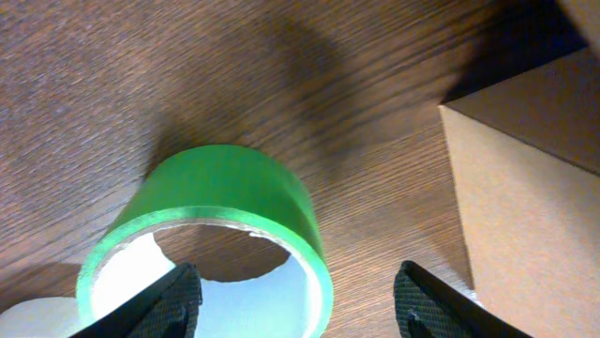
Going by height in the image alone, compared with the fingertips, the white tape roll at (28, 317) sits lower.
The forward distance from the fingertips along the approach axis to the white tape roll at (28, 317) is 0.04 meters.
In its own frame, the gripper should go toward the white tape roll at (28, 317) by 0.14 meters to the left and 0.07 meters down.
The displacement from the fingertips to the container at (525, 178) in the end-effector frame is 0.07 meters to the right, 0.03 meters up and 0.01 meters forward.
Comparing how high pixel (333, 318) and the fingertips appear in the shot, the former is lower.
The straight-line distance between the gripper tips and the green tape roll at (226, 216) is 0.03 meters.
